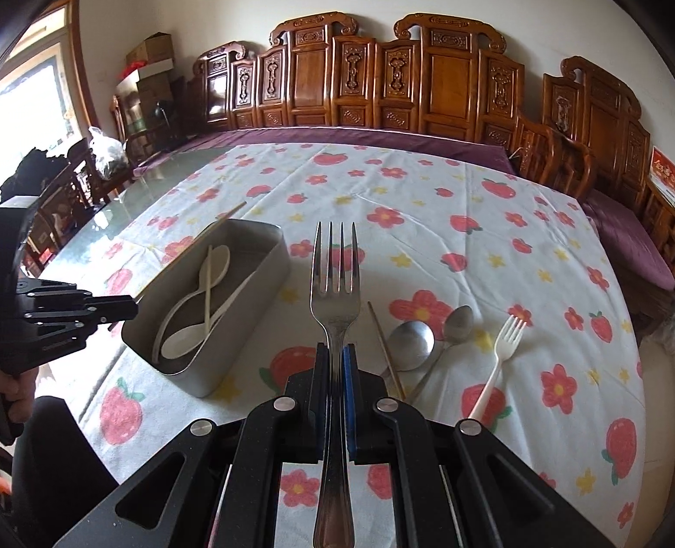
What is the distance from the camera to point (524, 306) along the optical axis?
0.266 metres

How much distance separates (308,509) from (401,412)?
0.163 meters

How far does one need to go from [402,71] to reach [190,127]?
5.037ft

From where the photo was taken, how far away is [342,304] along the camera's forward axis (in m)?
0.144

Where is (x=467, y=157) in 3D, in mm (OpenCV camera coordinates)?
(483, -440, 849)

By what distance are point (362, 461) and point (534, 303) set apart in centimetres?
31.4

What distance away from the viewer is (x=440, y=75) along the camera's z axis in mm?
897

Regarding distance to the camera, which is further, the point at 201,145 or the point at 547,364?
the point at 201,145

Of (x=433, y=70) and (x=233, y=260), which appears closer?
(x=233, y=260)

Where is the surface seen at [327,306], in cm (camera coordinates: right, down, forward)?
(-0.5, 1.7, 14.2)

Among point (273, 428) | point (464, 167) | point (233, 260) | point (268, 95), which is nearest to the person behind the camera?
point (273, 428)

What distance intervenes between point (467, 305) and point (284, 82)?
1.502 metres

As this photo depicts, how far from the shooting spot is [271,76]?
1.192 metres

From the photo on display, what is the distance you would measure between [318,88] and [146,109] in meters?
1.262

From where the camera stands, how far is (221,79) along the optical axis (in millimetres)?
1289

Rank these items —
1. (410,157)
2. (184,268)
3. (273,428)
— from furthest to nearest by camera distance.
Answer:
(410,157) > (184,268) > (273,428)

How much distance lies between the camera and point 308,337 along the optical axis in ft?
0.864

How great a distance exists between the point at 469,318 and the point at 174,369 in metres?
0.320

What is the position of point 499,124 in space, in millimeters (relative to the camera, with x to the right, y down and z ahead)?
(723, -681, 899)

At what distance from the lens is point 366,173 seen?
0.516 m

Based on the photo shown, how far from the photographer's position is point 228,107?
1387 mm

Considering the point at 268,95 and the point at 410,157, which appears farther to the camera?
the point at 268,95

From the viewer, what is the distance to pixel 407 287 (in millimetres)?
301
